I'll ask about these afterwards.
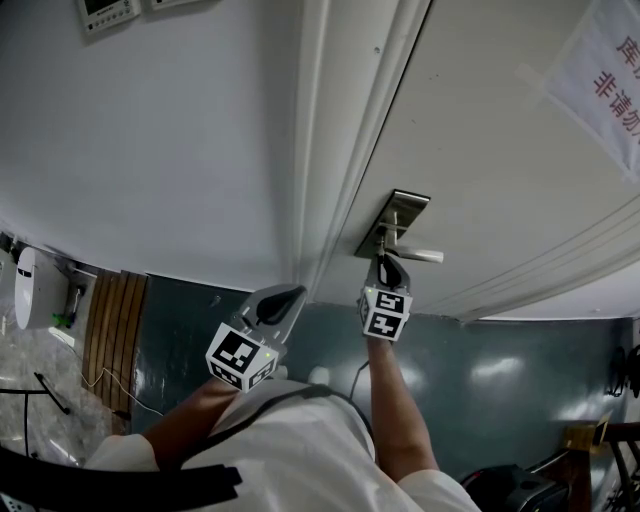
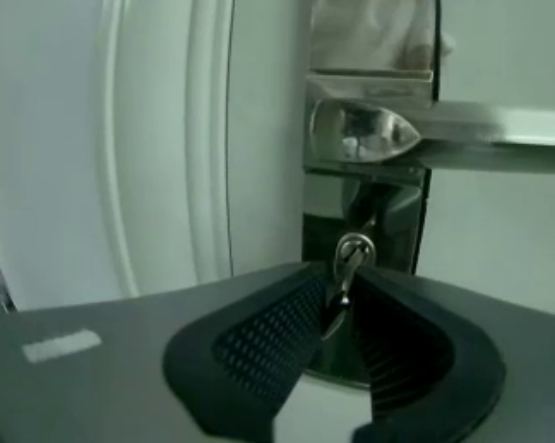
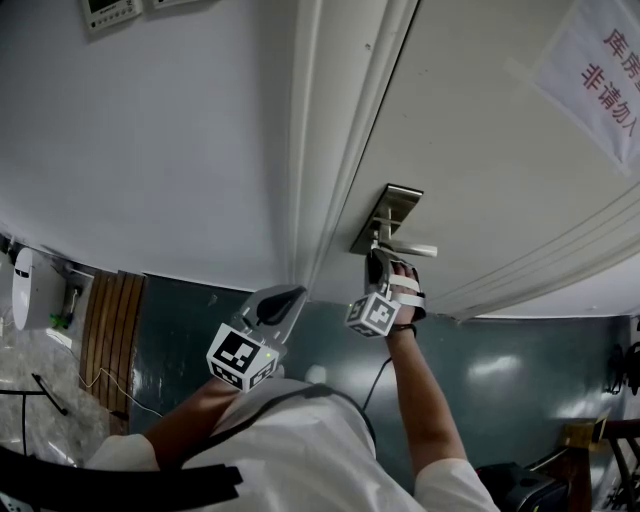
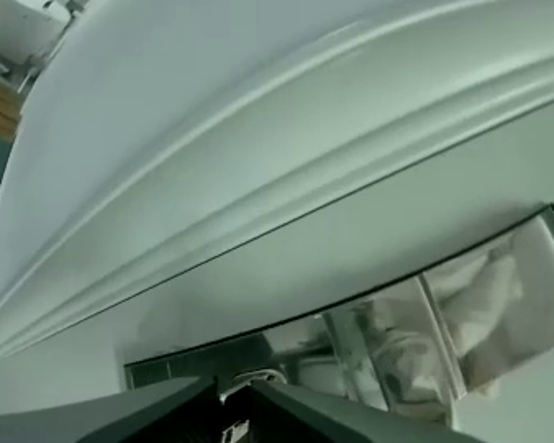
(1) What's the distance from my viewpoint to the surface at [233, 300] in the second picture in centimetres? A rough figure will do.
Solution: Around 9 centimetres
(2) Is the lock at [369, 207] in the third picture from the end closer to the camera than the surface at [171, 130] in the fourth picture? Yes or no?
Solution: Yes
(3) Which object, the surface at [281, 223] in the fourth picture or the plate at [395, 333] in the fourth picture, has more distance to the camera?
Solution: The surface at [281, 223] in the fourth picture
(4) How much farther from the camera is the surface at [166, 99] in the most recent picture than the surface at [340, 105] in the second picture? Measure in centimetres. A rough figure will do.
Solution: 15 centimetres
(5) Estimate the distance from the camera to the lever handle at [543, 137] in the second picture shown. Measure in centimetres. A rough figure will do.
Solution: Around 8 centimetres
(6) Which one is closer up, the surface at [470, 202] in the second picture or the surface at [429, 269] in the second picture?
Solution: The surface at [470, 202] in the second picture
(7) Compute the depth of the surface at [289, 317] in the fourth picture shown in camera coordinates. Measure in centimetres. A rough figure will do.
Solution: Around 14 centimetres
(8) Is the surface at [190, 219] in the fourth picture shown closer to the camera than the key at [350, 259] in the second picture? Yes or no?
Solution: No
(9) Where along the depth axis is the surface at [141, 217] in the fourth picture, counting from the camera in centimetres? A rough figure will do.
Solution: Around 20 centimetres
